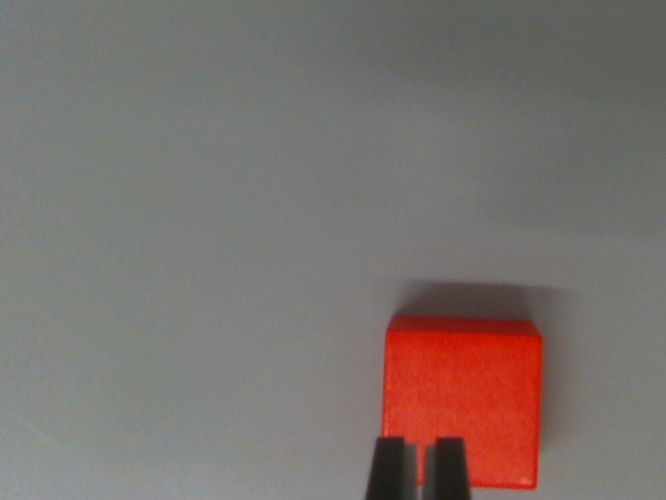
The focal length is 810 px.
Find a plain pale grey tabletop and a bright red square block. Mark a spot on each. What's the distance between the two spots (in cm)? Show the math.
Plain pale grey tabletop: pixel (192, 194), depth ≈ 24.5 cm
Bright red square block: pixel (463, 394), depth ≈ 22.5 cm
Gap in the image plane ≈ 9.8 cm
Depth gap = 24.5 − 22.5 = 2.0 cm
Total distance = √(gap in the image plane² + depth gap²) = √(9.8² + 2.0²) = 10.0 cm
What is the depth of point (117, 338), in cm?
24.7
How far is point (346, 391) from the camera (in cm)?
24.6
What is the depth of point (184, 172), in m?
0.245
